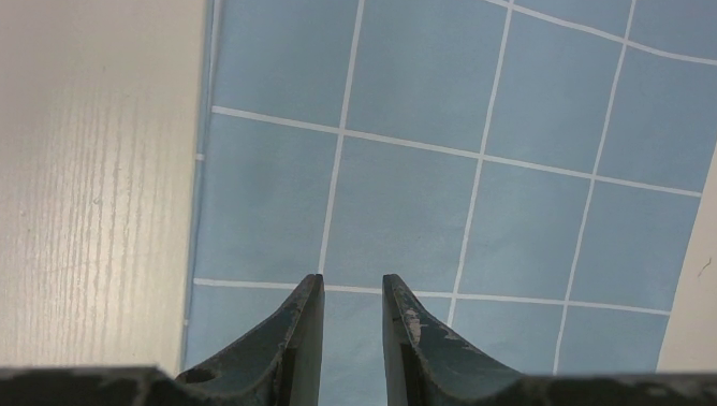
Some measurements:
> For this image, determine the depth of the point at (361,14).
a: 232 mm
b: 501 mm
a
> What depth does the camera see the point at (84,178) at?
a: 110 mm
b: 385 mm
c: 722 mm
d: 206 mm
d
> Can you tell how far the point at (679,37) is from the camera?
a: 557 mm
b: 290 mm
b
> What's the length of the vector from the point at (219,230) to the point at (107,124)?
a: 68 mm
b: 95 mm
a
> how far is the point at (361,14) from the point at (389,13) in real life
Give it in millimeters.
15 mm
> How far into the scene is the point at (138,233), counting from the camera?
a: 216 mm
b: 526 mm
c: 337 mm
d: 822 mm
a
